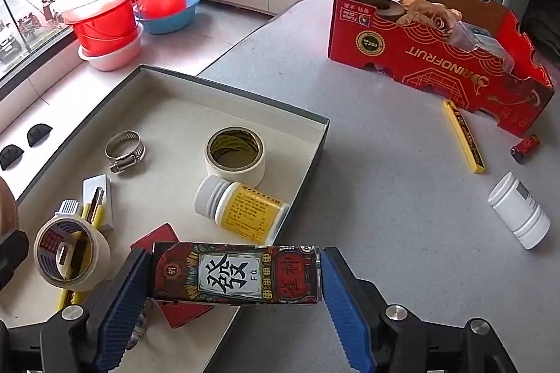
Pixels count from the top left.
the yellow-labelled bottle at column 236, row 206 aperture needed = 0.031 m
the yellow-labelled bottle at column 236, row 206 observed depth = 0.198 m
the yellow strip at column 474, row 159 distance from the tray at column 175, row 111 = 0.311 m
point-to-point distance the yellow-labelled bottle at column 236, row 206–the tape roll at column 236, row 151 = 0.074 m
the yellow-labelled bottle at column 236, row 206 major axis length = 0.061 m
